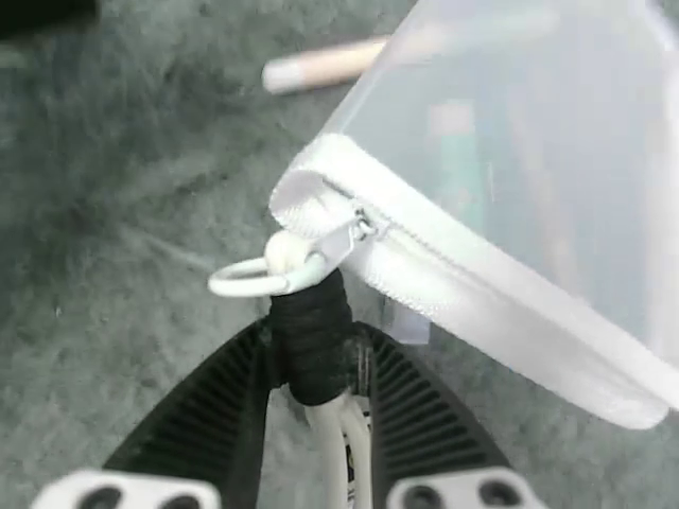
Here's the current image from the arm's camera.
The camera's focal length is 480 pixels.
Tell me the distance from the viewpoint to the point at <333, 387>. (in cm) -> 12.2 cm
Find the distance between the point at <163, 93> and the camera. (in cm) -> 19.7 cm
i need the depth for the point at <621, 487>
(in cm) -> 22.9 cm
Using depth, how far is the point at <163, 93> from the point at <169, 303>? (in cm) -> 8.6 cm
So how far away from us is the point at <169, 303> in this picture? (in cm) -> 19.5 cm
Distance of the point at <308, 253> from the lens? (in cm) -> 11.8 cm
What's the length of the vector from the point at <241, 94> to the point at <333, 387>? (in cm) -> 13.6 cm
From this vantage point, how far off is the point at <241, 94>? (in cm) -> 20.2 cm
